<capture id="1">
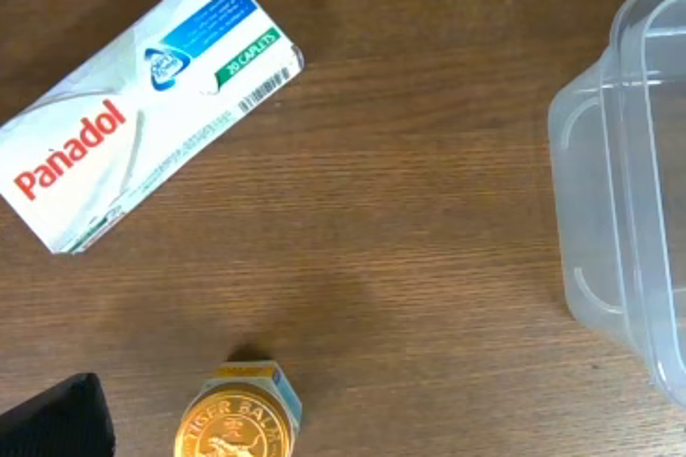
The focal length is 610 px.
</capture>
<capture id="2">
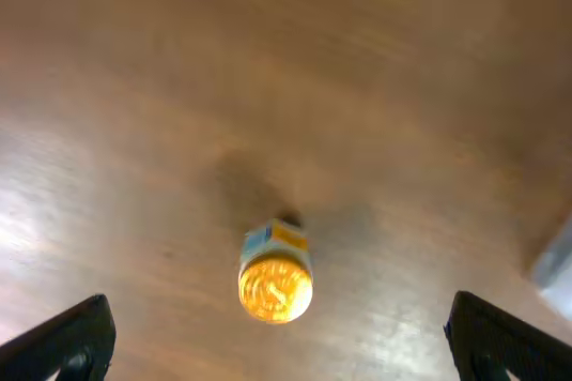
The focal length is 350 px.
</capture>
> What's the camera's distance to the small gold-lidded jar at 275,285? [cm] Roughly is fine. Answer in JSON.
{"result_cm": 19}
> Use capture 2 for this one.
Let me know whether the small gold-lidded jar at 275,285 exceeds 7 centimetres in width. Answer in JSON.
{"result": false}
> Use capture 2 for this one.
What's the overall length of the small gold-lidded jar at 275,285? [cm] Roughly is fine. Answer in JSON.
{"result_cm": 7}
